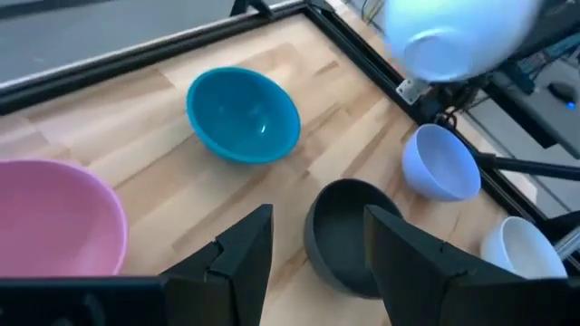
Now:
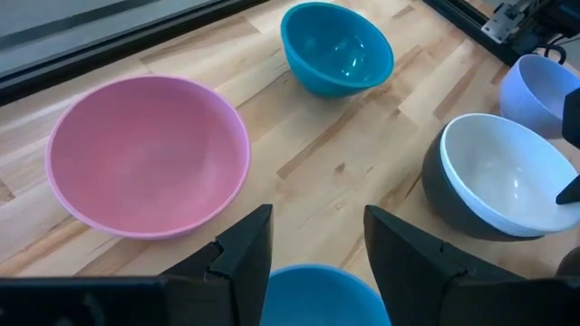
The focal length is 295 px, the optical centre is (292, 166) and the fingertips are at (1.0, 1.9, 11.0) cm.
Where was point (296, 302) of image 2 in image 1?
out of view
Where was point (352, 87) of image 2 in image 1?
[252, 162]
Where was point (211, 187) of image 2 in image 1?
[91, 265]
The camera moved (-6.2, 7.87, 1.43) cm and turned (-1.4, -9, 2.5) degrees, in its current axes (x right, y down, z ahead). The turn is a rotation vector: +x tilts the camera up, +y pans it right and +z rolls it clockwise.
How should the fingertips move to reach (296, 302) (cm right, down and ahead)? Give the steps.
In image 1: out of view, so can't triangulate
Depth ≈ 24.6 cm
Right of the camera ≈ 0.4 cm
Down from the camera ≈ 11.5 cm
From the fingertips = (right, down, depth) - fingertips = (0.4, 11.5, 24.6) - (1.0, 1.9, 11.0) = (-0.6, 9.6, 13.6) cm
Would the fingertips close on that exact spot? no
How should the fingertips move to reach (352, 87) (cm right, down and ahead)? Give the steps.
In image 1: (252, 162)
Lens distortion: small
With the camera's turn undone = (252, 162) rotated by (1.4, 9, -2.5) degrees = (298, 156)
Shift in y = 156 - 87 = 69 px
Pixels from centre = 156 - 166 = -10 px
Depth = (focal length · move down - pixels from centre · move ahead) / shift = (295 · 7.87 - (-10) · 1.43) / 69 = (2321.65 - (-14.3)) / 69 = 2335.95 / 69 = 33.9 cm
Right of the camera = (x - centre x) · depth / focal length = (352 - 292) · 33.9 / 295 = 6.9 cm
Down from the camera = (y - centre y) · depth / focal length = (87 - 166) · 33.9 / 295 = -9.1 cm
From the fingertips = (right, down, depth) - fingertips = (6.9, -9.1, 33.9) - (1.0, 1.9, 11.0) = (5.9, -11.0, 22.9) cm
Would the fingertips close on that exact spot? no
